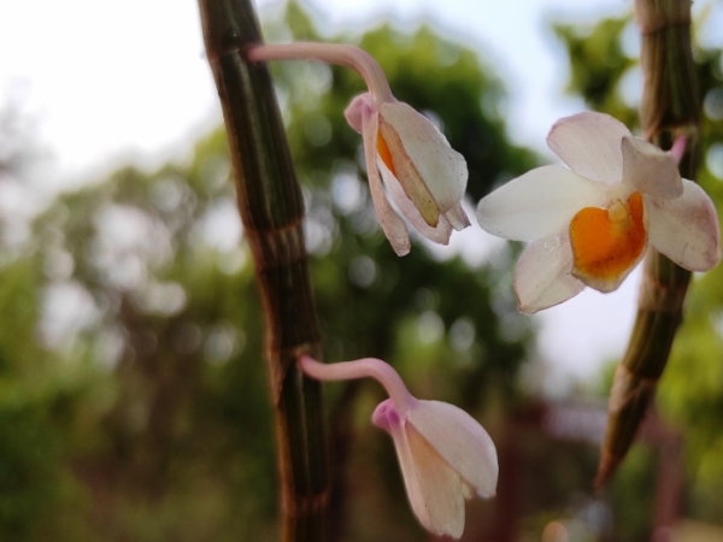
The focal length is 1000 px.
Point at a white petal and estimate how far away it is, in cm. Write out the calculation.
Pixel: (378, 192)
Endpoints: (365, 111), (400, 255)
Size in pixels = sqrt((400 - 365)**2 + (255 - 111)**2) = 148 px
Actual size ~ 2.2 cm
Distance from the camera = focal length * actual size / size in pixels = 1000 * 2.2 / 148 = 14.9 cm
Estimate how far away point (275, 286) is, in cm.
16.7
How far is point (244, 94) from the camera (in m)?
0.160
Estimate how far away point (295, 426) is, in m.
0.167
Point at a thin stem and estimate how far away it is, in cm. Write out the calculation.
Pixel: (330, 58)
Endpoints: (251, 47), (386, 76)
Size in pixels = sqrt((386 - 251)**2 + (76 - 47)**2) = 138 px
Actual size ~ 2.1 cm
Distance from the camera = focal length * actual size / size in pixels = 1000 * 2.1 / 138 = 15.2 cm
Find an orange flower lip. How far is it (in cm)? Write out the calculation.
Pixel: (609, 242)
Endpoints: (586, 283), (636, 192)
Size in pixels = sqrt((636 - 586)**2 + (283 - 192)**2) = 104 px
Actual size ~ 1.6 cm
Distance from the camera = focal length * actual size / size in pixels = 1000 * 1.6 / 104 = 15.4 cm
